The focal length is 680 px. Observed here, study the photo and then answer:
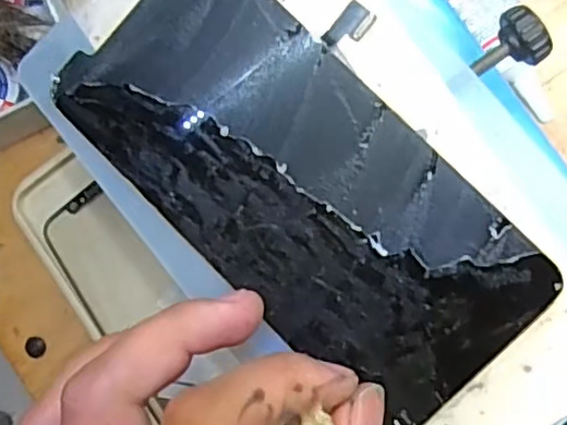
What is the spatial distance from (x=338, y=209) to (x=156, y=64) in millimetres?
70

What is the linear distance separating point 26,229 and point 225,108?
0.195 m

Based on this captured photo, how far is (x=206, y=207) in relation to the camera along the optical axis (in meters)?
0.205

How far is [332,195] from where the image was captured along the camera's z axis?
0.642ft

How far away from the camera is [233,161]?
20.1 centimetres

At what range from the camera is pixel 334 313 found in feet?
0.652

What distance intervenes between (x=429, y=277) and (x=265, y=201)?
52 mm

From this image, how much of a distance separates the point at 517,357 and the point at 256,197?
8.8 cm

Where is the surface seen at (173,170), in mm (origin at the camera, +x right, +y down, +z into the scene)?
(-33, -13, 207)

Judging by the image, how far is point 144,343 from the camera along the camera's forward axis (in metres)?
0.181

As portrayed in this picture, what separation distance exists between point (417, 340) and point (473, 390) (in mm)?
22

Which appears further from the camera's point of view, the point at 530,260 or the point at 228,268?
the point at 228,268

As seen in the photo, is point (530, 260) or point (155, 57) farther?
point (155, 57)

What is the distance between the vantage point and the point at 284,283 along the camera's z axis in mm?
201

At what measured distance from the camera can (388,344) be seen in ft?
0.642

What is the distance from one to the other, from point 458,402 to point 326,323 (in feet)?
0.144

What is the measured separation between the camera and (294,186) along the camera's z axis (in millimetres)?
198

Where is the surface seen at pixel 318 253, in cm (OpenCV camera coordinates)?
(1.0, 1.2, 19.8)

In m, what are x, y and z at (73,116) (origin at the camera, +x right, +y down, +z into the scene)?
(-0.065, -0.030, 0.212)

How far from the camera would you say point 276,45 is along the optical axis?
19.5 cm
